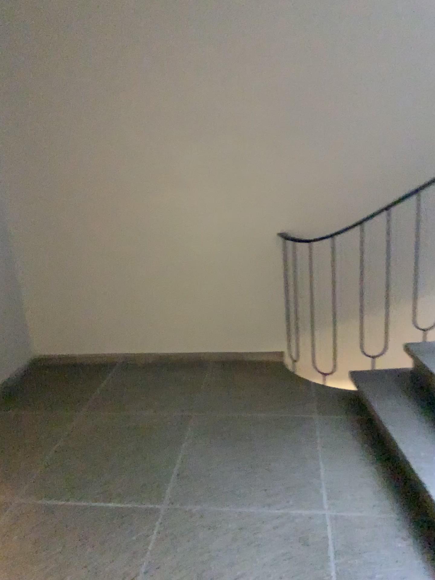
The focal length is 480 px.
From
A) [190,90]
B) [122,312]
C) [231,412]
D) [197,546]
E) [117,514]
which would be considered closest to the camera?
[197,546]

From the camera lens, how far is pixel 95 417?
2752mm

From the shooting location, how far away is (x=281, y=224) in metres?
3.07

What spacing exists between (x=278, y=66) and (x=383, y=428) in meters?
2.08

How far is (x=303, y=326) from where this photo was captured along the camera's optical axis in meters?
3.23

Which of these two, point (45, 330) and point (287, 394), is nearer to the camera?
point (287, 394)

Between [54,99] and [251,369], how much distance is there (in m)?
2.17

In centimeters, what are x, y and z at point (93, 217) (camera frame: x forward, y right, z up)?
(322, -83, 44)

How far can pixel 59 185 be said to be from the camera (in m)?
3.18

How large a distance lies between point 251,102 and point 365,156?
0.76 meters

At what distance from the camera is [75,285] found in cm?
336

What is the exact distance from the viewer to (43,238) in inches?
130

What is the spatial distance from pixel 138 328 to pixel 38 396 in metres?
0.78

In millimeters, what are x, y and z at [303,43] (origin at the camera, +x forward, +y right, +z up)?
(2762, 503, 1389)

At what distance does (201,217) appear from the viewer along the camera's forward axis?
3123 mm

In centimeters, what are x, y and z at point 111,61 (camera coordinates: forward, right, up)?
(292, -64, 136)

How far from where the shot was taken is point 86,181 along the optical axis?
315 centimetres

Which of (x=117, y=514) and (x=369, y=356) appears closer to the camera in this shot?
(x=117, y=514)

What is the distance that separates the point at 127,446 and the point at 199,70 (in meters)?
2.19

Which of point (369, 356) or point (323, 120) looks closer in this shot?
point (323, 120)

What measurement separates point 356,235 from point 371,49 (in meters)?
1.07

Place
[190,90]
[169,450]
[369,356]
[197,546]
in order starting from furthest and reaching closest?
1. [369,356]
2. [190,90]
3. [169,450]
4. [197,546]

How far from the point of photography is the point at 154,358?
342 cm
